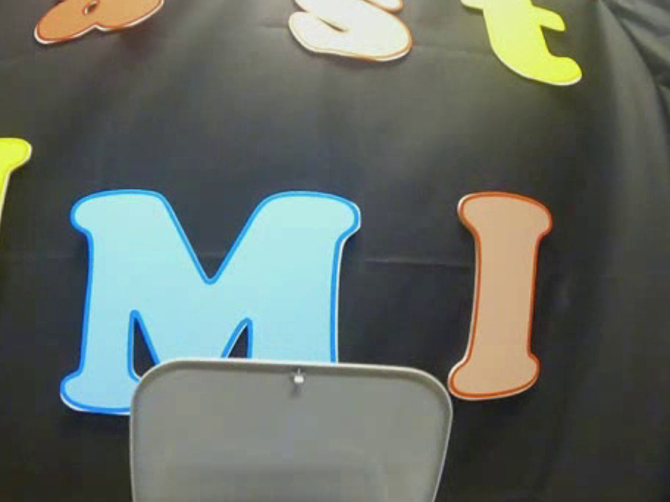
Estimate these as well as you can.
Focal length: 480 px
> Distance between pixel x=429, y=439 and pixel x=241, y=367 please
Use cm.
12.6 cm
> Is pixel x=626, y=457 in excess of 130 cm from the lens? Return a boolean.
false
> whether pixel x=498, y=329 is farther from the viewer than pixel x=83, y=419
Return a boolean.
true
